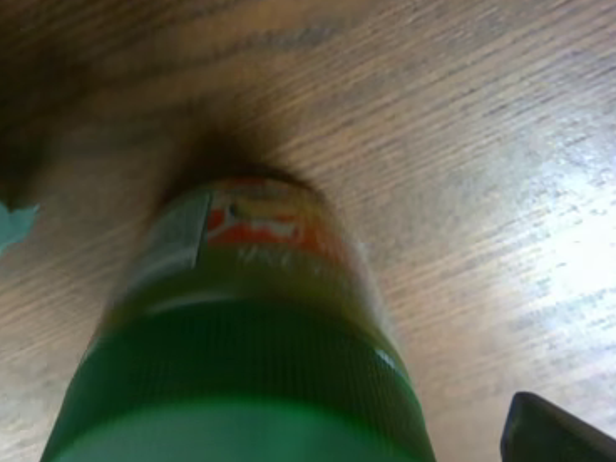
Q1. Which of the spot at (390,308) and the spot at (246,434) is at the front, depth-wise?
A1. The spot at (246,434).

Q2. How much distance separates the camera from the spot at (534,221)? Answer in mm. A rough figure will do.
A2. 157 mm.

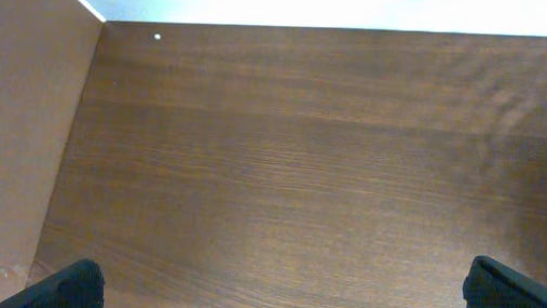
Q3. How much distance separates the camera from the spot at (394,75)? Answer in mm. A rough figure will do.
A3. 498 mm.

